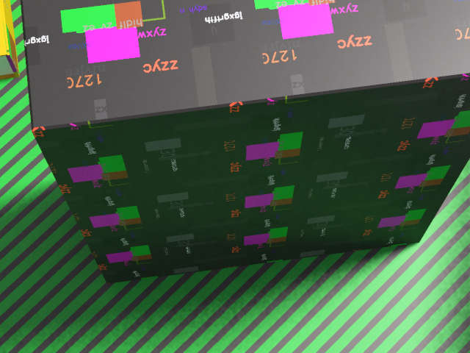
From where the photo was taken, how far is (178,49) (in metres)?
0.37

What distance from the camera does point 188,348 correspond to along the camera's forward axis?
0.56 m

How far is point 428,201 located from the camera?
1.662 feet

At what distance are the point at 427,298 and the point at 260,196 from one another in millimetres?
145

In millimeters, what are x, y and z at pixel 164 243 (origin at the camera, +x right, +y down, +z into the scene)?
(-31, 29, 513)

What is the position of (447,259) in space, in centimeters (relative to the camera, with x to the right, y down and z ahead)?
(10.4, 4.1, 57.6)

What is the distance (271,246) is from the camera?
0.55 metres

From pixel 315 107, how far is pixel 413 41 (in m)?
0.04

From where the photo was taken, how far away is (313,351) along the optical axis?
56.3 cm

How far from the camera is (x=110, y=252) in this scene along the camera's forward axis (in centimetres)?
51.6

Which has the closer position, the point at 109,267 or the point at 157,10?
the point at 157,10

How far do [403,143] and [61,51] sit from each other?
0.427ft

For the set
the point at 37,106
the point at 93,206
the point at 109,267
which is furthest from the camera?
the point at 109,267

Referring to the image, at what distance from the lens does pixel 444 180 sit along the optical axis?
47.8cm

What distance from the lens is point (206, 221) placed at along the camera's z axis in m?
0.49

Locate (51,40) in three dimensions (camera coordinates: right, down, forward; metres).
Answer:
(-0.058, -0.043, 0.371)

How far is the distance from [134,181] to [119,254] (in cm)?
10.5

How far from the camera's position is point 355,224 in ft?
1.73

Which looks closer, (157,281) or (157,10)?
(157,10)

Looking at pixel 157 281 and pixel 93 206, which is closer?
pixel 93 206

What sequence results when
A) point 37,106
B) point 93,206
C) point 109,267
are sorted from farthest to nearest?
1. point 109,267
2. point 93,206
3. point 37,106

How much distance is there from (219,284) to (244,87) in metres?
0.22
